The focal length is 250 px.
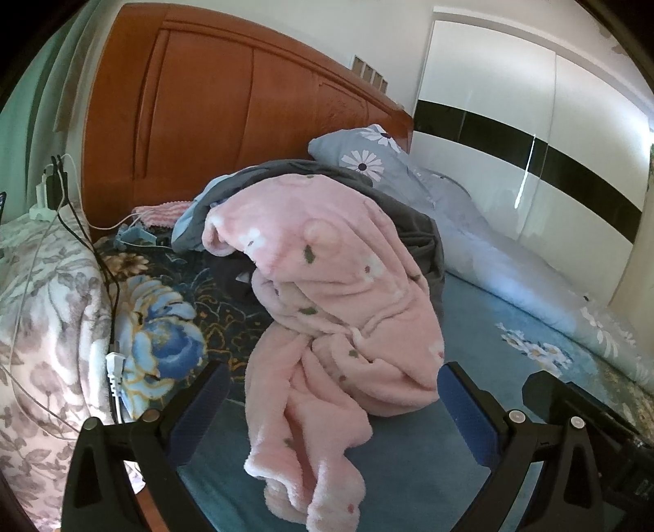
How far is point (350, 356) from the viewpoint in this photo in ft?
0.687

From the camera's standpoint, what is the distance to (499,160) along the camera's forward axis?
115.1 cm

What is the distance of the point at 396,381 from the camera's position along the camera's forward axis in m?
0.201

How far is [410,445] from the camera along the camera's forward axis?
19.2cm

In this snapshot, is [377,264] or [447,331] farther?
[447,331]

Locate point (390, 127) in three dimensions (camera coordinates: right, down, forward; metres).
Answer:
(0.303, -0.805, 1.061)

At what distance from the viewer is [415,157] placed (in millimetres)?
1404

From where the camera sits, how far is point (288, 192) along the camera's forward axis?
23.6 cm

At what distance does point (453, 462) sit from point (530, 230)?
1579 mm

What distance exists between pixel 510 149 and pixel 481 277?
128.0 cm

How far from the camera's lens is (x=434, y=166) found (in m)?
1.368

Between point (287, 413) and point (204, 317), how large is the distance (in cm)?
17.2

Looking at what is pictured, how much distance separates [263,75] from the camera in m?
0.468

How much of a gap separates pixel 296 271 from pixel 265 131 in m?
0.543

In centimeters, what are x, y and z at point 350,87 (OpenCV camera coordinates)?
(7.6, -74.8, 72.5)

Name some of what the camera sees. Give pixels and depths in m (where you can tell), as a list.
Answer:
- floral blanket (41, 307)
- dark grey garment (417, 228): 0.398 m
- orange-brown headboard (204, 122): 0.430 m
- white wardrobe (531, 122)
- teal bed cover (470, 327): 0.383 m

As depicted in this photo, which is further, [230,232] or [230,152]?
[230,152]

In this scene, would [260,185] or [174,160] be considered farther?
[174,160]
